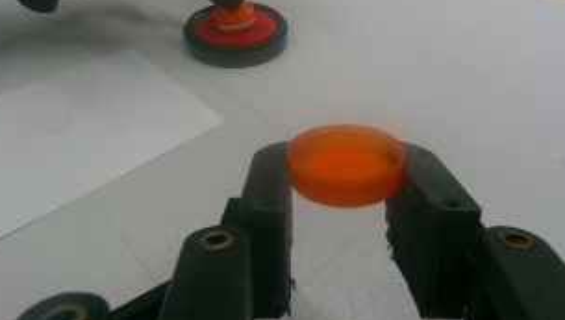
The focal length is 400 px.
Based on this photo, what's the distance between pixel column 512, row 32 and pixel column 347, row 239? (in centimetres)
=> The segment joining pixel column 512, row 32 and pixel column 347, row 239 has a length of 22.8 centimetres.
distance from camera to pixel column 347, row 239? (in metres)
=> The camera sees pixel column 347, row 239 at a depth of 0.165 metres.
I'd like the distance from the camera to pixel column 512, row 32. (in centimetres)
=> The camera sees pixel column 512, row 32 at a depth of 28.7 centimetres.
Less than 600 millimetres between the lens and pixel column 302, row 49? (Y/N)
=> Y
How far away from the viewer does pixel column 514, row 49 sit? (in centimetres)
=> The z-distance from the camera to pixel column 514, row 49 is 27.1 centimetres.
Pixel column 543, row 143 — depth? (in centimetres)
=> Pixel column 543, row 143 lies at roughly 20.4 centimetres from the camera.
